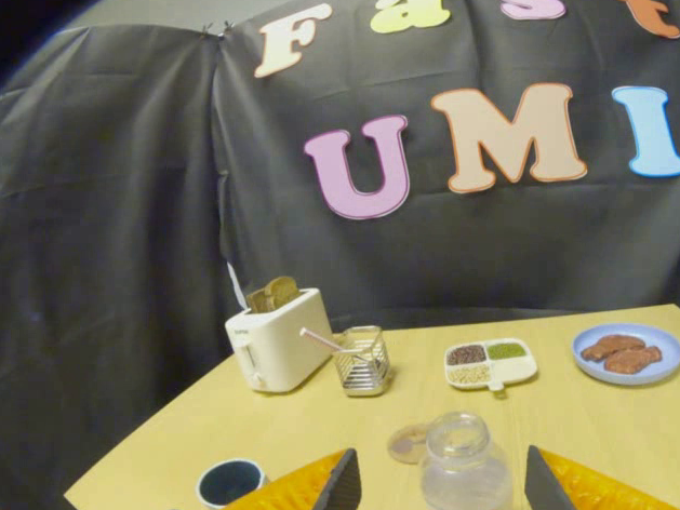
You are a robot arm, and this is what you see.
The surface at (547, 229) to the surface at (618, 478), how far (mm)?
680 millimetres
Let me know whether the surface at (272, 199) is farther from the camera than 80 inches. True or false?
False
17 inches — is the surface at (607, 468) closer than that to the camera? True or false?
True
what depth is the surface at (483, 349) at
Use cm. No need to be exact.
55 centimetres
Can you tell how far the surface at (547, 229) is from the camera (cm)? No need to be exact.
74 centimetres
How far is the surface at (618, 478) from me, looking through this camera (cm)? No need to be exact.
19 centimetres
